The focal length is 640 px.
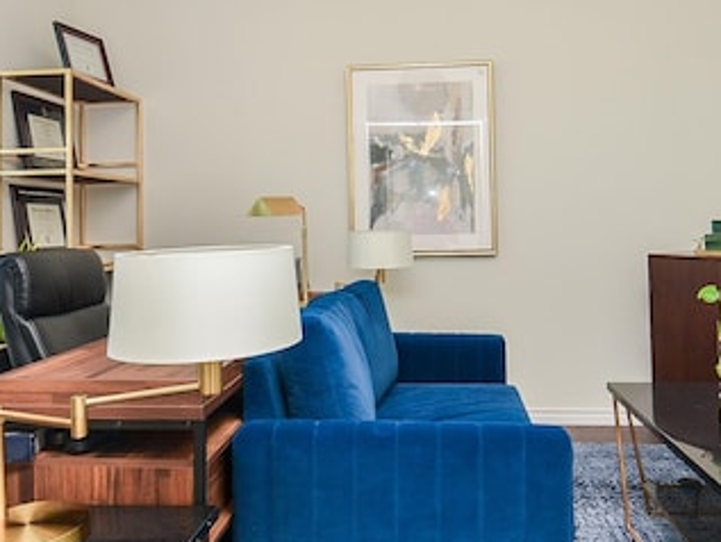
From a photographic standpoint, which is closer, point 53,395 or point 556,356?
point 53,395

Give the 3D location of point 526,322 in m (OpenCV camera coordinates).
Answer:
(0.90, 0.26, 3.41)

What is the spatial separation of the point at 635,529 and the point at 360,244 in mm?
1593

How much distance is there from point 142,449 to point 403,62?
2499 mm

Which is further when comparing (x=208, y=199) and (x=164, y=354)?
(x=208, y=199)

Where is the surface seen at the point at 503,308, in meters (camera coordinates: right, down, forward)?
(0.78, 0.19, 3.42)

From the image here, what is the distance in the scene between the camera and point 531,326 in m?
3.41

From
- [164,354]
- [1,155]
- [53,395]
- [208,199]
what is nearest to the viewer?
[164,354]

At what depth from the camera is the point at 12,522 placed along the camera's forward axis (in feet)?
4.30

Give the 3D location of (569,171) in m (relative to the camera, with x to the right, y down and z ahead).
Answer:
(1.13, -0.54, 3.32)

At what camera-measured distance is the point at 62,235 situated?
3.37 metres

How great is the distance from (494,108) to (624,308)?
1.27m

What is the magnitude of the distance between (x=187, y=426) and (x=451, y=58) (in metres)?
2.50

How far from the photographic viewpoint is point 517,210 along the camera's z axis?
3.37 m

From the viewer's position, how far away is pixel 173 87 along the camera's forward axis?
359 centimetres

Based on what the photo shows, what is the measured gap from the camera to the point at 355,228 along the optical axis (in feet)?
11.4

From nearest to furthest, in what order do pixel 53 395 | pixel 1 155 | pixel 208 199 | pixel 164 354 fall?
pixel 164 354
pixel 53 395
pixel 1 155
pixel 208 199

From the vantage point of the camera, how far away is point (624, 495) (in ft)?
7.52

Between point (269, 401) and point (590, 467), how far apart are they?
1781mm

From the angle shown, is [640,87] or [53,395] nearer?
[53,395]

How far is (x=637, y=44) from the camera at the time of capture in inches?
127

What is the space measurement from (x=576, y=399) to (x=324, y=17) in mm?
2485

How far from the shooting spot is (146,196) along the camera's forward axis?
3.66 meters
